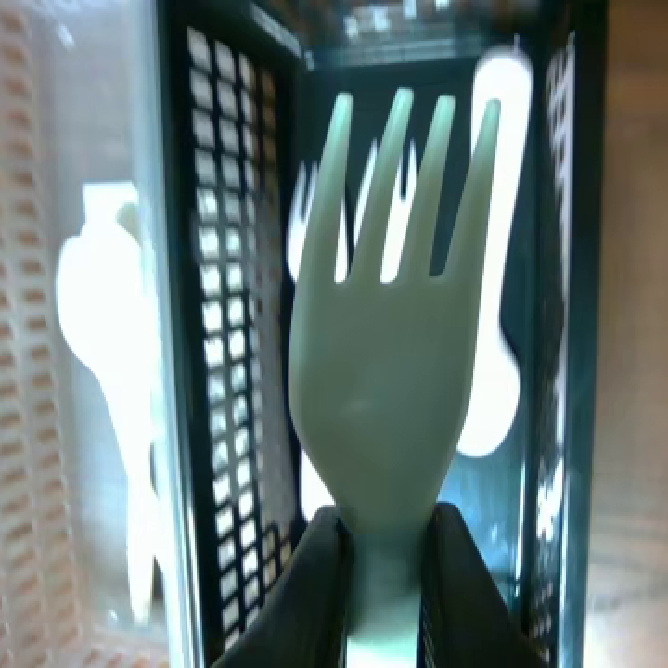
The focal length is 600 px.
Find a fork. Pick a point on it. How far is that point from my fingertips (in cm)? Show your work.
Where the fingertips would meet: at (381, 552), depth: about 9.5 cm
Fork: at (381, 334), depth: about 8.4 cm
Ahead = object depth - fingertip depth = 8.4 - 9.5 = -1.1 cm
Right of the fingertips: about 0.0 cm
Down from the fingertips: about -3.4 cm
Total distance = sqrt(ahead^2 + right^2 + down^2) = sqrt((-1.1)^2 + 0.0^2 + (-3.4)^2) = 3.6 cm
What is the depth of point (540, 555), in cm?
21.4
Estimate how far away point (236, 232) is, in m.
0.216
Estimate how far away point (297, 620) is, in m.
0.064
